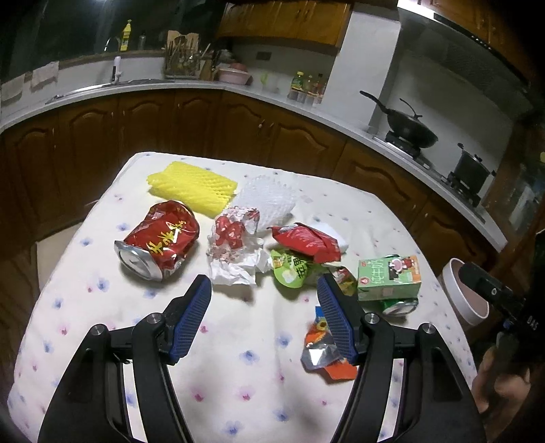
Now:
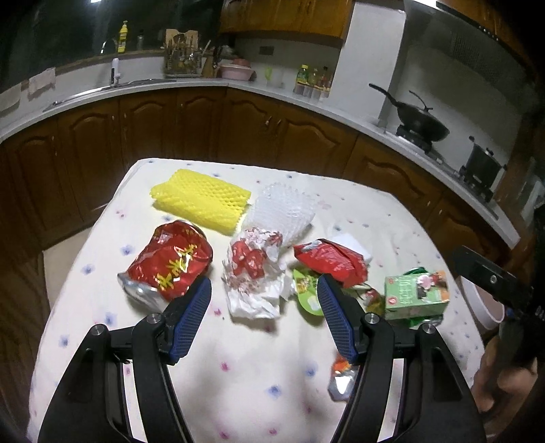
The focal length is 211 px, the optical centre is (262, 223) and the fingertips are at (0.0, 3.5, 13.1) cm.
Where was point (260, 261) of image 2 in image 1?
[239, 233]
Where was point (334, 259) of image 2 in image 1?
[307, 238]
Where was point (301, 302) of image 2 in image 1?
[277, 276]
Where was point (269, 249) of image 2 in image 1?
[247, 223]
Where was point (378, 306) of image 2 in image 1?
[351, 285]
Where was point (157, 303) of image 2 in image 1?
[149, 266]
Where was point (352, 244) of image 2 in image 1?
[328, 231]
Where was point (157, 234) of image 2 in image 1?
[151, 212]
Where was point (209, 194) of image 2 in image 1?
[200, 183]
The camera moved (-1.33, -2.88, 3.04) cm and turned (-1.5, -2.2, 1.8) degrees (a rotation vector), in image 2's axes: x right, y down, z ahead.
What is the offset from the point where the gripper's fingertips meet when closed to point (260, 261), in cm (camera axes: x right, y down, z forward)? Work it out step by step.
In image 1: (239, 233)
Lens distortion: small
Corrected for the turn = (239, 233) rotated by (1.5, 2.2, -1.8) degrees = (247, 228)
Shift in y = 228 - 261 = -33 px
Pixels from centre = 228 - 223 = 5 px
Depth = (focal length * move down - pixels from centre * move ahead) / shift = (211 * (-2.88) - 5 * 3.04) / (-33) = (-607.68 - 15.2) / (-33) = -622.88 / (-33) = 18.9 cm
Right of the camera = (x - centre x) * depth / focal length = (260 - 262) * 18.9 / 211 = -0.2 cm
Down from the camera = (y - centre y) * depth / focal length = (261 - 223) * 18.9 / 211 = 3.4 cm
Offset = (right, down, depth) - fingertips = (-0.2, 3.4, 18.9) - (0.0, 3.5, 13.1) = (-0.2, -0.1, 5.8) cm
Would closing now pinch that exact spot? no
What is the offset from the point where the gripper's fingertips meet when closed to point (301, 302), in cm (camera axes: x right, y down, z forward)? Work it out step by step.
In image 1: (277, 276)
Lens distortion: too large to triangulate
Estimated depth ~ 20.7 cm
Right of the camera ~ 4.1 cm
Down from the camera ~ 8.2 cm
Offset = (right, down, depth) - fingertips = (4.1, 8.2, 20.7) - (0.0, 3.5, 13.1) = (4.1, 4.7, 7.6) cm
Would closing now pinch that exact spot? no
